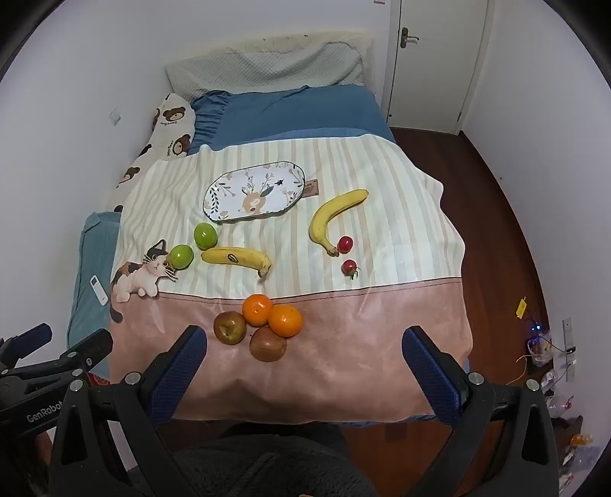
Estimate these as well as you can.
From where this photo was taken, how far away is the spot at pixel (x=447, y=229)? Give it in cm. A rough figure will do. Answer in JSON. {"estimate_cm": 42}
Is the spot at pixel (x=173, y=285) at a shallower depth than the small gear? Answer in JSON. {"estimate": null}
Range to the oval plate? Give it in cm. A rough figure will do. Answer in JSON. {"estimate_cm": 57}
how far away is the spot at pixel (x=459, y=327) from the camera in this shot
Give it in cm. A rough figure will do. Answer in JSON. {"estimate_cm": 37}
